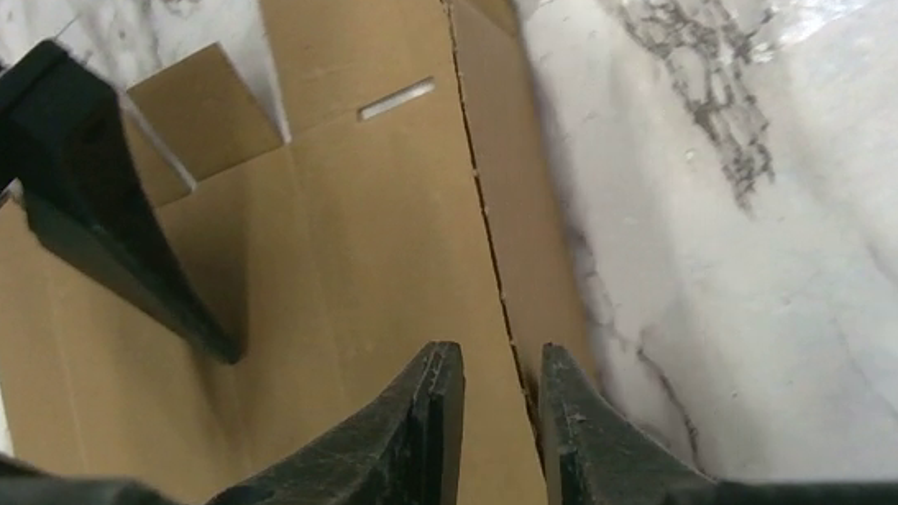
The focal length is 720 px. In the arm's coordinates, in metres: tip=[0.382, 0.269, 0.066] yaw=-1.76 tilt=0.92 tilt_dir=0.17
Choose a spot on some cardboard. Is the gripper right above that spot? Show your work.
Cardboard: pixel (368, 238)
Spot straight below the gripper: (585, 331)
Offset right in the picture ≈ -0.073 m
Offset up in the picture ≈ 0.027 m
Picture right, in the arm's axes = (cos(yaw), sin(yaw)) = (cos(-1.76), sin(-1.76)) = (-0.188, -0.982)
Picture up, in the arm's axes = (-sin(yaw), cos(yaw)) = (0.982, -0.188)
Move = offset right × picture right + offset up × picture up = -0.073 × (-0.188, -0.982) + 0.027 × (0.982, -0.188) = (0.040, 0.067) m
Target = tip + move = (0.382, 0.269) + (0.040, 0.067) = (0.422, 0.336) m
Distance to move = √(0.040² + 0.067²) = 0.078 m
Lined up (within 0.02 m)? 0.078 ≥ 0.02, so no
